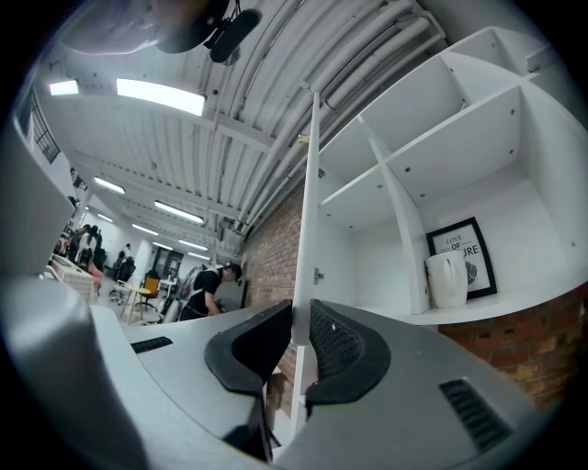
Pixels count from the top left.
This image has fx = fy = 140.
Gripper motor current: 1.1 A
**Am I right that point (289, 133) is closer to the camera than the point located at (309, 230), or not?**
no

**the depth at point (372, 303)? (in meters)**
I'd say 0.418 meters.

**Looking at this photo, is point (263, 137) farther from the camera than point (401, 199)?**
yes

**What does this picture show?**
A wrist-camera view shows a black-tipped gripper at the edge of an open white cabinet door in a large indoor workspace.

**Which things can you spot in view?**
I can see gripper fingers, a white cabinet with an open door, a white mug, a black-framed print, a brick wall, ceiling lights, pipes, a person and a yellow chair.

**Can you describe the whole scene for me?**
A gripper with dark fingers is in front of a white wall cabinet whose door stands open, with a mug and a framed print on a shelf inside. Behind it is a big room with brick walls, a ribbed ceiling with pipes and bright strip lights. A person in a dark top and a cap is leaning forward in the background.

**Report the point-to-point distance between the point located at (309, 230) and point (301, 256). (in meters)**
Looks like 0.026 meters.

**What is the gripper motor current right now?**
1.1 A

